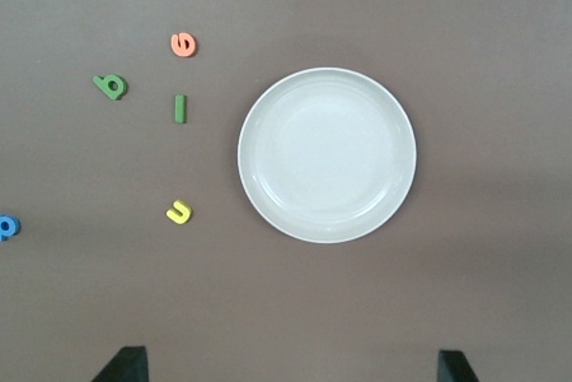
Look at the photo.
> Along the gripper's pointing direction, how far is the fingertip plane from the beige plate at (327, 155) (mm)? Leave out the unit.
413
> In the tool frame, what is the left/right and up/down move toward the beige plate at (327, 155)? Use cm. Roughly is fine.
1 to the right, 4 up
